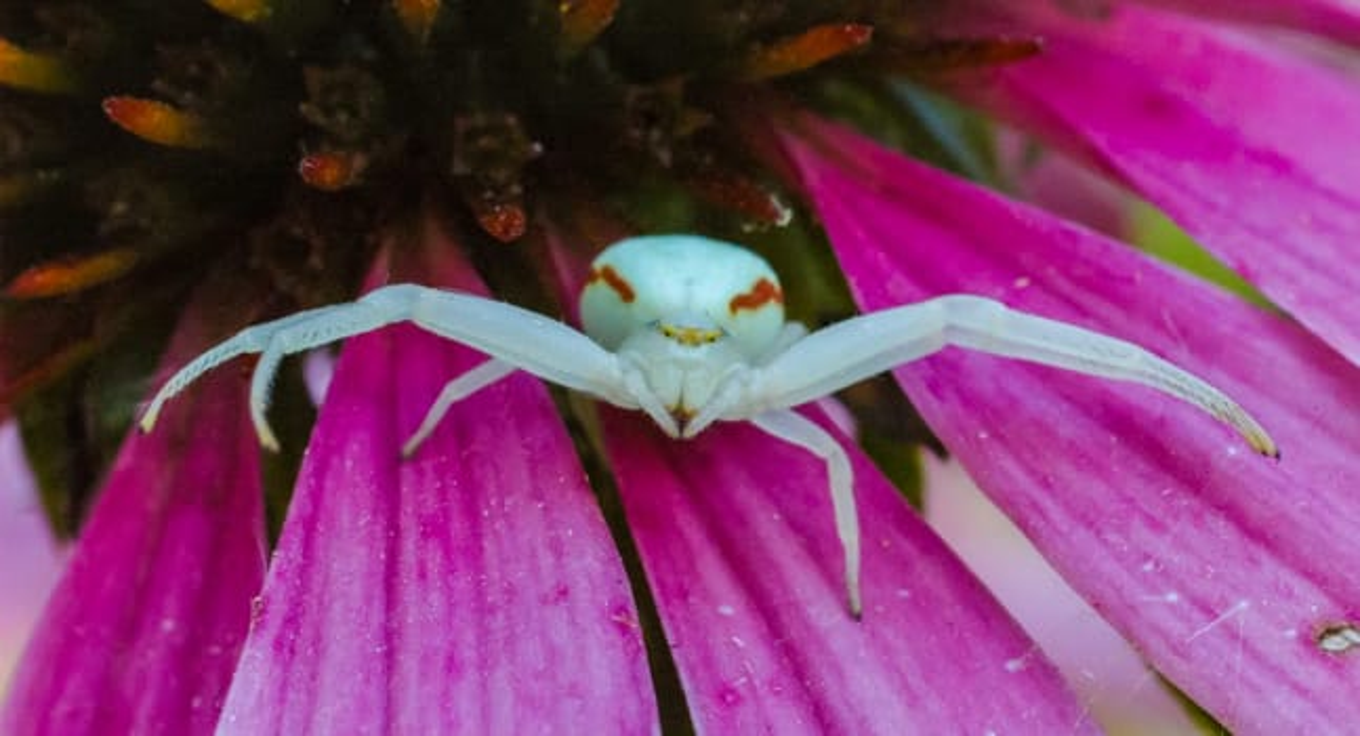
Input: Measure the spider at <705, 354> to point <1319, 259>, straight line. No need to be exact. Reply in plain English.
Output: ~19 mm
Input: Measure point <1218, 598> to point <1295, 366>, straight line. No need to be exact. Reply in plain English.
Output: ~9 mm
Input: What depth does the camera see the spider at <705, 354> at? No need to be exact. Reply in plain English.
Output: Its depth is about 70 mm.
